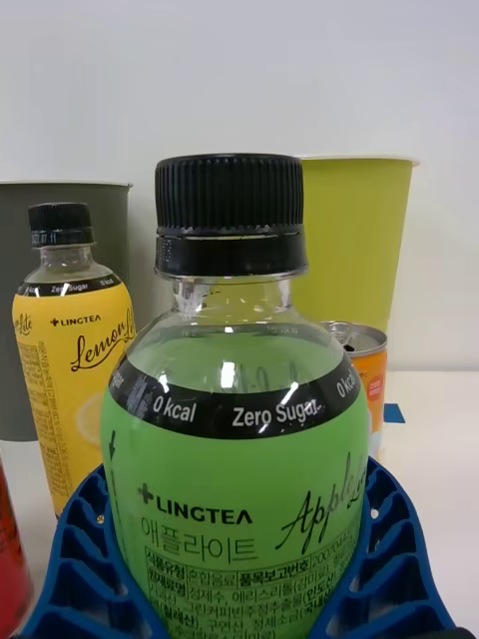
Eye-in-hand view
Edge to edge, the black cap seen at (47,223) spans 2.1 centimetres.
A straight line from the orange can seen at (368,351) to the black cap seen at (47,223) would be 17.1 centimetres long.
Between the gray bin and the green bottle, the greater distance from the camera belongs to the gray bin.
